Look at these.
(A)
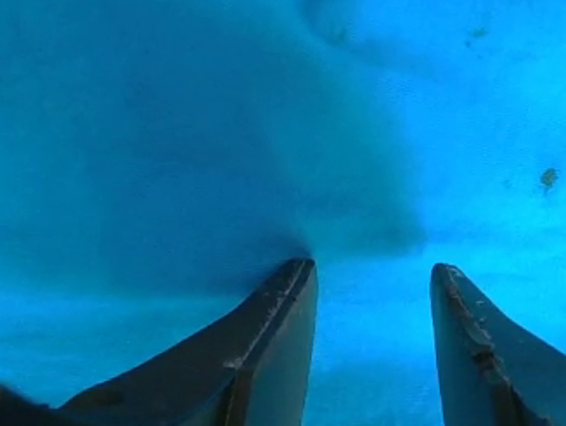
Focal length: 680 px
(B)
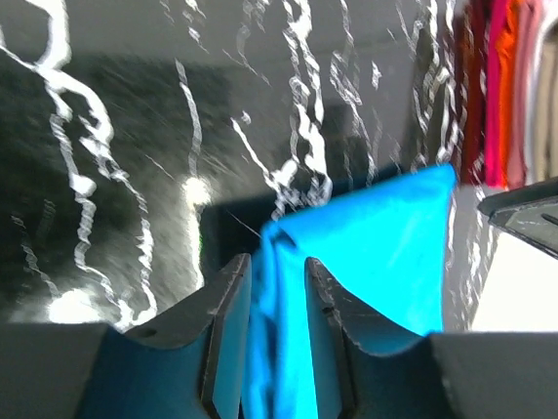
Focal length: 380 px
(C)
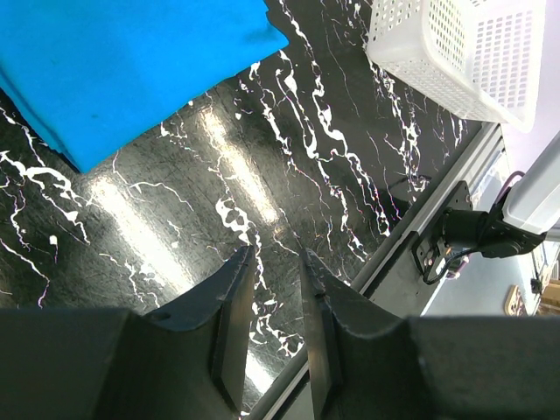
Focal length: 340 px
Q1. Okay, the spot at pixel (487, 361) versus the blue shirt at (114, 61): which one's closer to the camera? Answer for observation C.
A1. the spot at pixel (487, 361)

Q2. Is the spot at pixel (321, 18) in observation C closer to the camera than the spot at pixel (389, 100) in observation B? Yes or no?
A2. no

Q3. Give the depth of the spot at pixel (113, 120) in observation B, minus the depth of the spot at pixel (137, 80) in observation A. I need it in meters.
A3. 0.033m

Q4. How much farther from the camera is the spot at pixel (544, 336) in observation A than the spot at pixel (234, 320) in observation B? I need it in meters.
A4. 0.094m

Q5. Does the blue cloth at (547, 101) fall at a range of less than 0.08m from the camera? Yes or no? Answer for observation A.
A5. no

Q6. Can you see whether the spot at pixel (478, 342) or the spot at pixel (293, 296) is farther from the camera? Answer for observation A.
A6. the spot at pixel (293, 296)

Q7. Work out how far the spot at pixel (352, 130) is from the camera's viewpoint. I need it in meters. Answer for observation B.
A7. 0.265m

